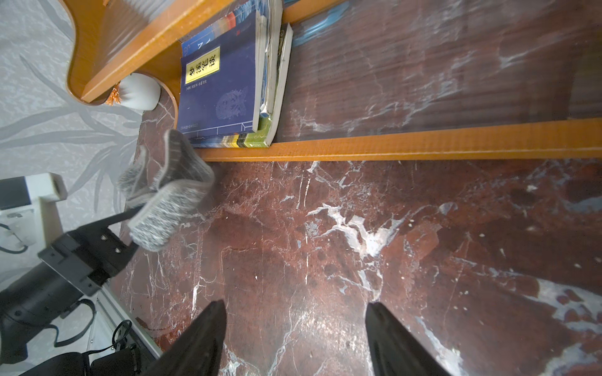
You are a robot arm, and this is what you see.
Between the spot at (308,259) and the spot at (103,147), the nearer to the camera turns out to be the spot at (308,259).
The segment joining the spot at (238,279) and the spot at (467,58) has a length of three hundred twenty-nine millimetres.
The spot at (112,157) lies at roughly six hundred one millimetres from the camera.
A string stretched from the spot at (112,157) to the spot at (308,259) would measure six hundred sixty-nine millimetres.
The spot at (238,279) is at a depth of two hundred ninety-one millimetres.
The real-world distance between the spot at (213,253) and the spot at (129,102) is approximately four hundred twenty-nine millimetres.
